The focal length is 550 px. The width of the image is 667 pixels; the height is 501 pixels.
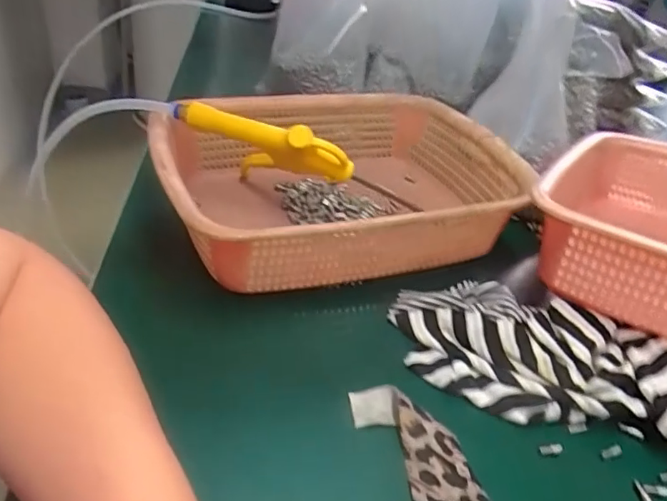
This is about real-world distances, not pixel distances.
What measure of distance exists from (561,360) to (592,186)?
28.5cm

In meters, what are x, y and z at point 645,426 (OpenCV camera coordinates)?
(0.189, 0.107, 0.340)

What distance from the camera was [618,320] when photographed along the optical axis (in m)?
0.39

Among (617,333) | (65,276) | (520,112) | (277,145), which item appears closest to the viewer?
(65,276)

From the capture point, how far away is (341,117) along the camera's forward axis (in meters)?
0.56

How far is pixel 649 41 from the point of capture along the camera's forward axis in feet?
2.40

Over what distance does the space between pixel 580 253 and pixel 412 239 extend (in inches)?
4.47

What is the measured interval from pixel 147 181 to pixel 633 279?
362mm

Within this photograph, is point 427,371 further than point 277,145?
No

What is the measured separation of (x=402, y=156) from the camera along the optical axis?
591 millimetres

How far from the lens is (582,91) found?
650mm

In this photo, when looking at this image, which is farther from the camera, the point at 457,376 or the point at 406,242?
the point at 406,242

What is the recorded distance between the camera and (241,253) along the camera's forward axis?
1.146 ft

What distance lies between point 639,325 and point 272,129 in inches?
11.70

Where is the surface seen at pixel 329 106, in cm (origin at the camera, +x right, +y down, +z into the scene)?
(-0.4, -14.2, 54.6)

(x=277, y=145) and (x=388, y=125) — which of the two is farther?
(x=388, y=125)

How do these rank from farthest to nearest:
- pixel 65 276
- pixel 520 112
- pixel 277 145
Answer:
pixel 520 112
pixel 277 145
pixel 65 276

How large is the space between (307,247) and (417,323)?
0.10 meters

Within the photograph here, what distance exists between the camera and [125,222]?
48.6cm

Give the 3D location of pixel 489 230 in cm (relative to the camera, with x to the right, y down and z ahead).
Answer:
(12.0, -1.5, 42.9)

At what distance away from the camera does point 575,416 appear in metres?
0.34

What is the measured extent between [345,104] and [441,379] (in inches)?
11.85

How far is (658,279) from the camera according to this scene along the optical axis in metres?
0.35
